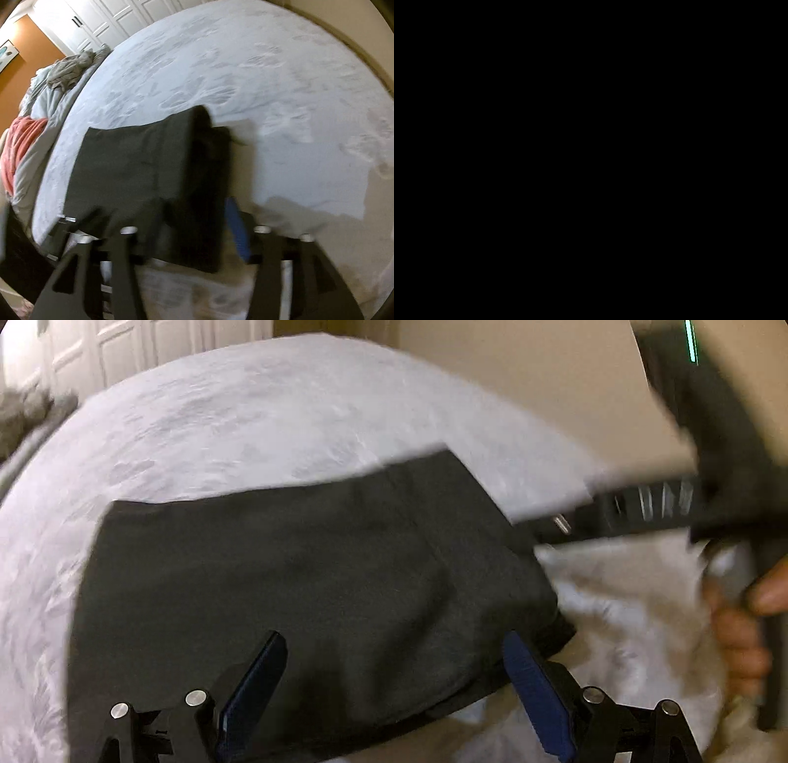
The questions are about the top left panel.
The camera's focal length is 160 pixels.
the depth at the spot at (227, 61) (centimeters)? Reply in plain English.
The camera is separated from the spot at (227, 61) by 27.8 cm.
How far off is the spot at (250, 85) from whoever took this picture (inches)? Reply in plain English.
The spot at (250, 85) is at a depth of 8.8 in.
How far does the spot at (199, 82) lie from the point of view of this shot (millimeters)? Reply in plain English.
The camera sees the spot at (199, 82) at a depth of 275 mm.
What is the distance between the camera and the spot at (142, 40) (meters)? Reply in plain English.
The z-distance from the camera to the spot at (142, 40) is 0.712 m.
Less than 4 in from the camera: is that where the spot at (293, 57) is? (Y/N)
N
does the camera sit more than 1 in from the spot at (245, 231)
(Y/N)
Y
